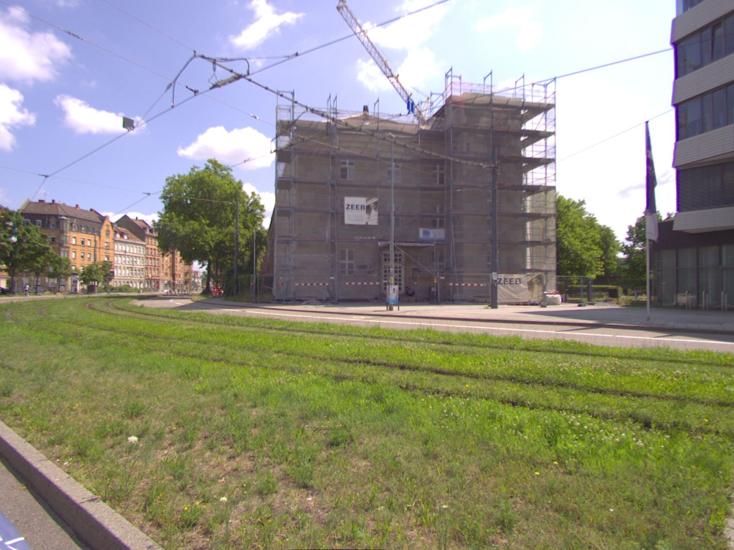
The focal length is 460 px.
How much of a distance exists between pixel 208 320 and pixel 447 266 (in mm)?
21506

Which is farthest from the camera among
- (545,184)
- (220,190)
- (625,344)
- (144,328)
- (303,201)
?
(220,190)

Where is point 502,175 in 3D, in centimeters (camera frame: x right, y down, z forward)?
(1025, -735, 3543)

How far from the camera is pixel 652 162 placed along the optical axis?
1693 cm

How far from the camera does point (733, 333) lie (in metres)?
13.5

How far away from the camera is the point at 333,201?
3347cm

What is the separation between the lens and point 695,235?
29772mm

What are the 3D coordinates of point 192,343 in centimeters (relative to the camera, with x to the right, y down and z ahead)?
(-434, 165, 1116)

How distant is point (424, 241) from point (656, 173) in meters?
17.7

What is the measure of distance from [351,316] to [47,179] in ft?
45.2

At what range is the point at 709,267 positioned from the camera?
29.5 meters

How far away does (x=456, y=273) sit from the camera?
113ft

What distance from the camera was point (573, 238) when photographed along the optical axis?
6086cm

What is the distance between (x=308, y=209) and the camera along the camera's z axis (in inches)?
1242

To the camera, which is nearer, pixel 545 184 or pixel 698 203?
pixel 698 203

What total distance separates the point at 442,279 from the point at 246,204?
3443cm

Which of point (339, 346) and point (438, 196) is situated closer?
point (339, 346)

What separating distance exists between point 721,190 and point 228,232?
45917 mm

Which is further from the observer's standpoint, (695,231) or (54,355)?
(695,231)

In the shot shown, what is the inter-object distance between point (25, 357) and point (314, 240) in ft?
78.4

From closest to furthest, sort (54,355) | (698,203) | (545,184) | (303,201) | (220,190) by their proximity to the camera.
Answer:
(54,355) < (698,203) < (303,201) < (545,184) < (220,190)

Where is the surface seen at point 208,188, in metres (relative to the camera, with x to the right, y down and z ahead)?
(-19.40, -10.35, 54.90)

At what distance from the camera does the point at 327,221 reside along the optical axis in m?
33.4
